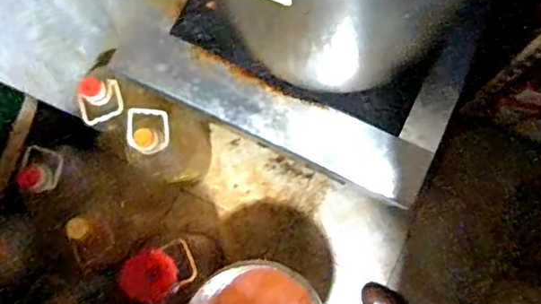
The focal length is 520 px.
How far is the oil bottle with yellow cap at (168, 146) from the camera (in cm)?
124.0
